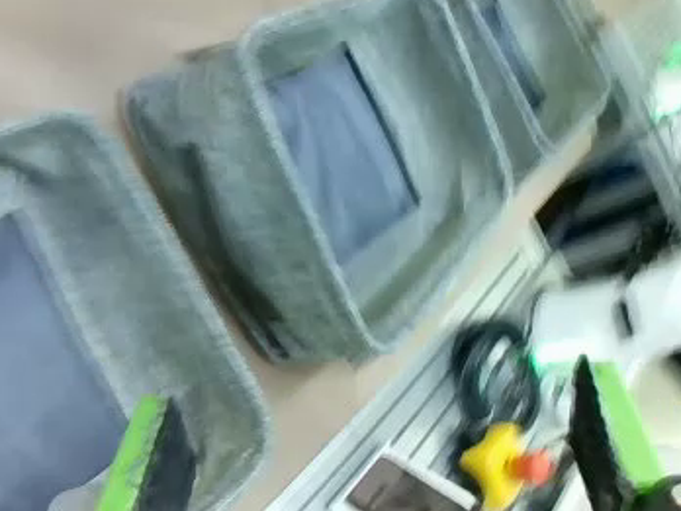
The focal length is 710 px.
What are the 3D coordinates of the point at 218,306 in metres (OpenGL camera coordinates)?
(-0.082, -0.035, -0.471)

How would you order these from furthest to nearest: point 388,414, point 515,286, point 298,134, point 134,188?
1. point 515,286
2. point 388,414
3. point 298,134
4. point 134,188

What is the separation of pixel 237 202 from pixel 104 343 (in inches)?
4.54

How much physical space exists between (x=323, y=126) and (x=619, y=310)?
1.688 feet

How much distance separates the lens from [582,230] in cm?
230.6

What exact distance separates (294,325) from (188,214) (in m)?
0.099

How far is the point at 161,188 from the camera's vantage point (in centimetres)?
45.8

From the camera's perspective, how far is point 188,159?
16.59 inches

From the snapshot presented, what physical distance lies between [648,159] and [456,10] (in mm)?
1292

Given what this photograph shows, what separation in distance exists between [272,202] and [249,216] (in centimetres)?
2.0

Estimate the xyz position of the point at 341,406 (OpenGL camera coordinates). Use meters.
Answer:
(0.001, -0.114, -0.526)

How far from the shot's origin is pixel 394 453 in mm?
717

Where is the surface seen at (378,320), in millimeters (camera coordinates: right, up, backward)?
(26, -44, -478)

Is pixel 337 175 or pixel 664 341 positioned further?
pixel 664 341

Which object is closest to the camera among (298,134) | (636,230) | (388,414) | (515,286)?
(298,134)

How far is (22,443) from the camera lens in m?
0.349

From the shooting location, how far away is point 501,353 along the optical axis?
902mm

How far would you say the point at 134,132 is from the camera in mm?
445

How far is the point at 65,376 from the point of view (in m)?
0.378

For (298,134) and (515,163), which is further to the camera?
(515,163)

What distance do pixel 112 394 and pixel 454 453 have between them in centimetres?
51.8

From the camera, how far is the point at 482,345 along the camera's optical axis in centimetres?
86.2

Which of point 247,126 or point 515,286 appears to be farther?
point 515,286
